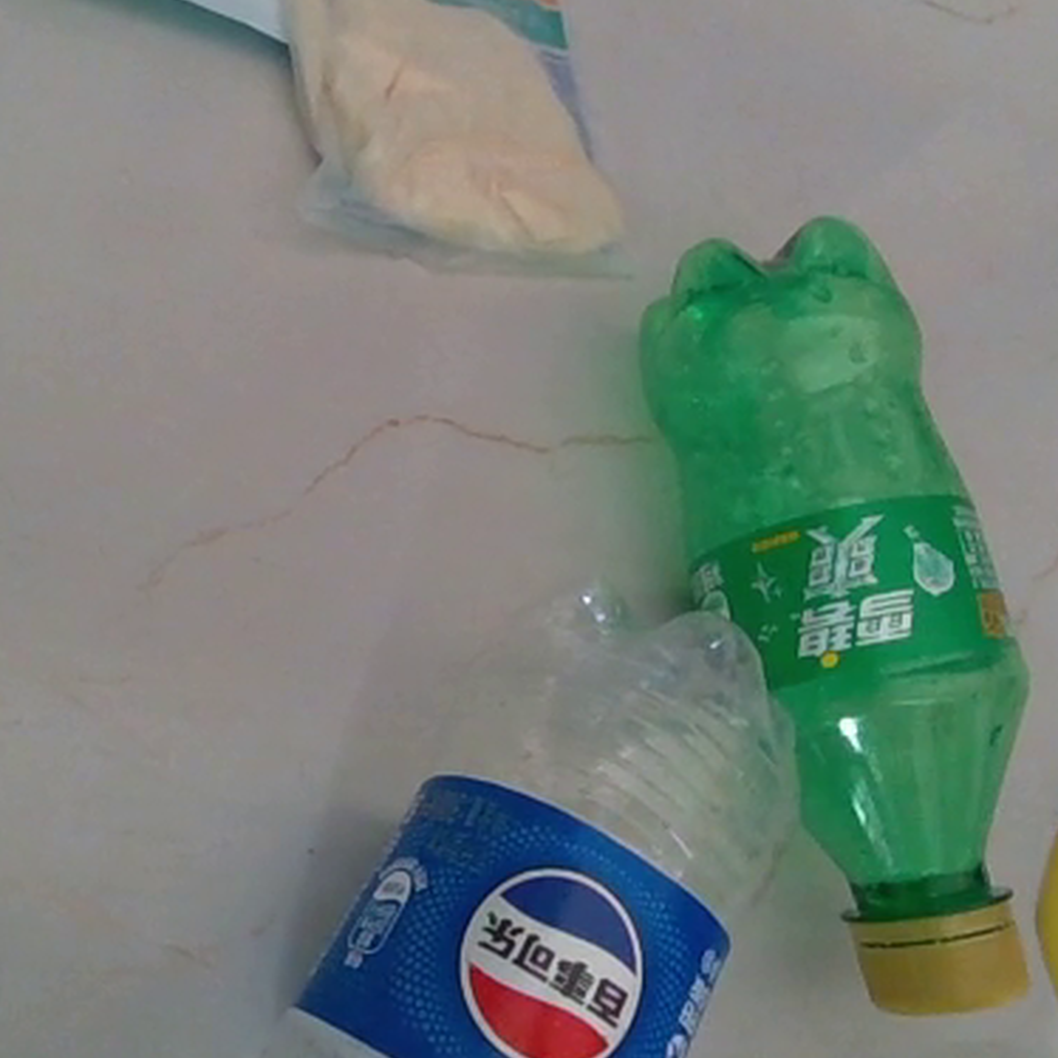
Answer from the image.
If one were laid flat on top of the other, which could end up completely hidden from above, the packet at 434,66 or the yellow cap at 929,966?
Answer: The yellow cap
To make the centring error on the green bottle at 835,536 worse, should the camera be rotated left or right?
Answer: Left
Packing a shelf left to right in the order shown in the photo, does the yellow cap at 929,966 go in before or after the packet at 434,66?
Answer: After
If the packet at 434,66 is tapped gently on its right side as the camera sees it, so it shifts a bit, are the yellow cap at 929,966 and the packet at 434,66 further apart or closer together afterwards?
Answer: Further apart
